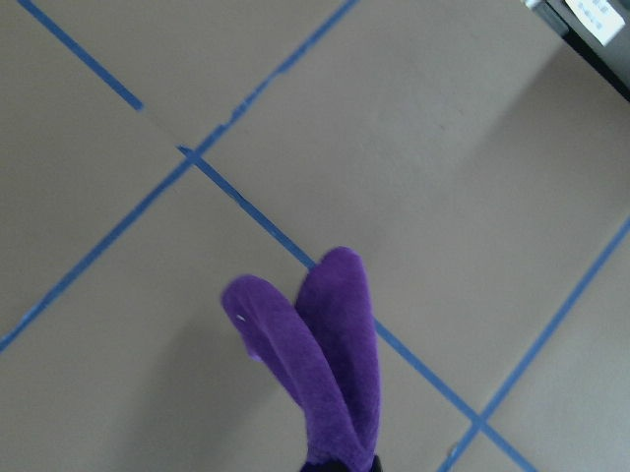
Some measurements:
Question: How far away from the viewer does pixel x=522, y=52 sit? Measure in millimeters. Answer in JSON.
Answer: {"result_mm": 529}

Question: Check whether the distance from the camera to pixel x=9, y=32 exceeds 300 mm. Answer in JSON.
Answer: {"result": true}

Question: I want to know how far pixel x=478, y=195 is from the camera. Measure in millimeters. Answer in JSON.
Answer: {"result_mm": 502}

Question: What's the camera depth reading for pixel x=90, y=23? Measure in millimeters. Answer in JSON.
Answer: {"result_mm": 470}

